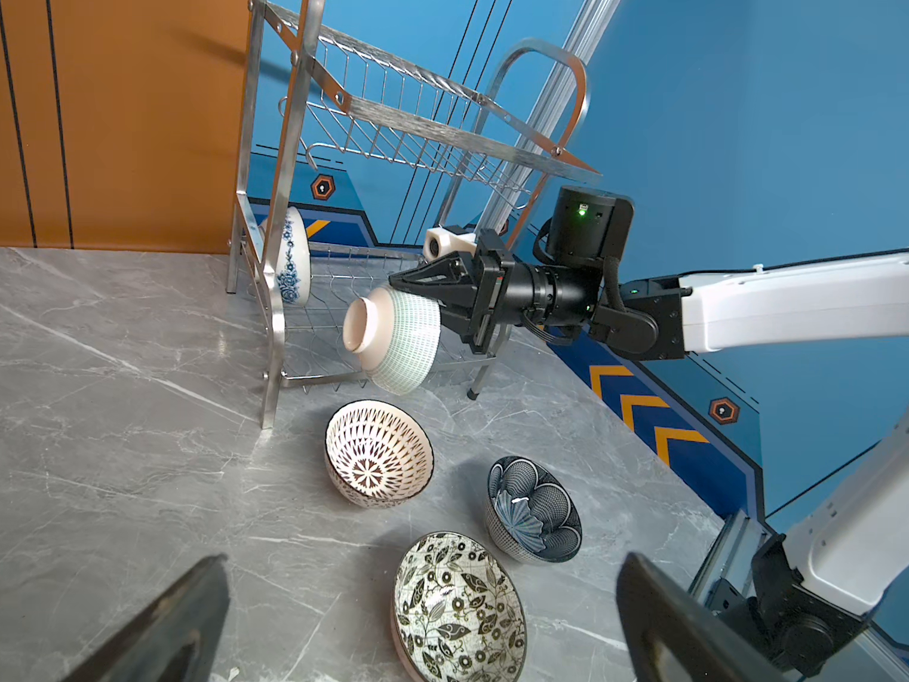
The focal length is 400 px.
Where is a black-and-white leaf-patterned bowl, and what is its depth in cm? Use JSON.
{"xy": [459, 617], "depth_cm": 35.5}
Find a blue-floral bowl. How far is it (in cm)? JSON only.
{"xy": [531, 513], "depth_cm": 46.6}
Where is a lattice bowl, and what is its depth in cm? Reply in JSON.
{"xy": [380, 453], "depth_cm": 44.3}
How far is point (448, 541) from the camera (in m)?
0.359
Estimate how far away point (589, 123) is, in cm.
81.0
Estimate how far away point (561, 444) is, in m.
0.618
